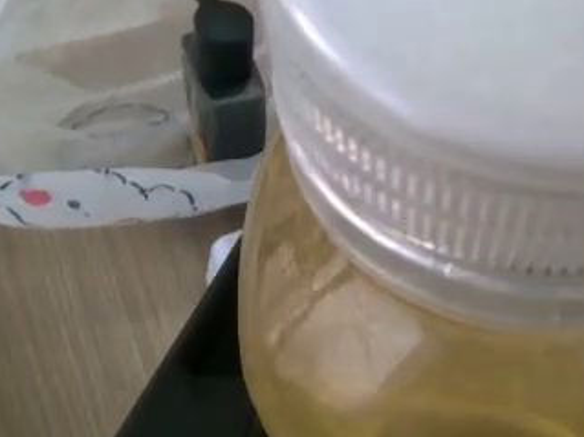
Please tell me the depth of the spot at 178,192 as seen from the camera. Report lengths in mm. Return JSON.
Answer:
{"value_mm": 339}
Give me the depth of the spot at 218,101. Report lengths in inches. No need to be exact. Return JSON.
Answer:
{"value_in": 14}
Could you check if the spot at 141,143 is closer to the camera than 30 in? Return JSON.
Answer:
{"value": true}
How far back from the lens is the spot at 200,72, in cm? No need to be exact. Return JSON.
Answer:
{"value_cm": 35}
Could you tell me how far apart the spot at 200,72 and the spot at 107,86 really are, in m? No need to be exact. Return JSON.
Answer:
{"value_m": 0.14}
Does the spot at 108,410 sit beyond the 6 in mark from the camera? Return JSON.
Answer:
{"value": true}
